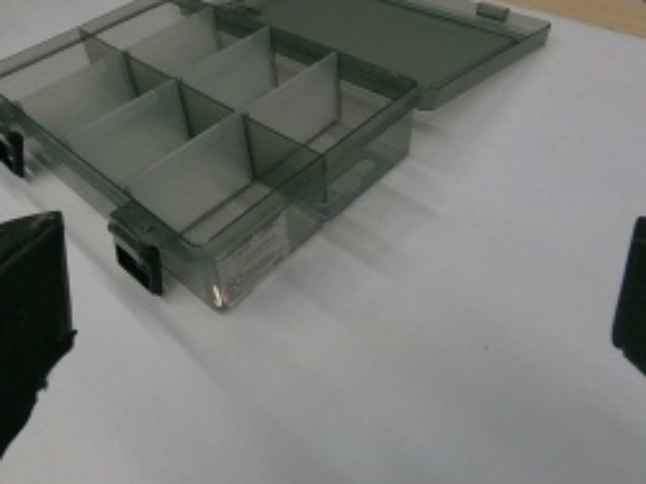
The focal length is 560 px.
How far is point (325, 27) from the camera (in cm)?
37.1
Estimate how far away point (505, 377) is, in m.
0.187
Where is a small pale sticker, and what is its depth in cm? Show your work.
Pixel: (261, 253)
Opposite edges: (222, 285), (287, 234)
Apparent span = √((287 − 222)² + (285 − 234)²) = 83 px
Actual span ≈ 3.3 cm
Distance = focal length × actual span ÷ apparent span = 560 × 3.3 ÷ 83 = 22.3 cm
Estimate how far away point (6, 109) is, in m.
0.277
